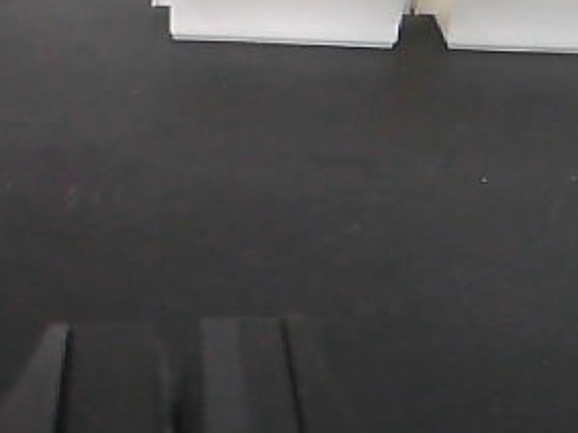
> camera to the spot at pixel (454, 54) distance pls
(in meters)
0.576
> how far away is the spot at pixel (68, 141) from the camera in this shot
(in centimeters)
46.0
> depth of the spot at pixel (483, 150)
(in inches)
19.3
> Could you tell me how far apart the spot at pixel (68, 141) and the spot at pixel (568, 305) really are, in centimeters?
22.5
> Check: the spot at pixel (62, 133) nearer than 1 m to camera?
Yes.
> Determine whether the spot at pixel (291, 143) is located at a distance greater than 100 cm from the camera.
No.
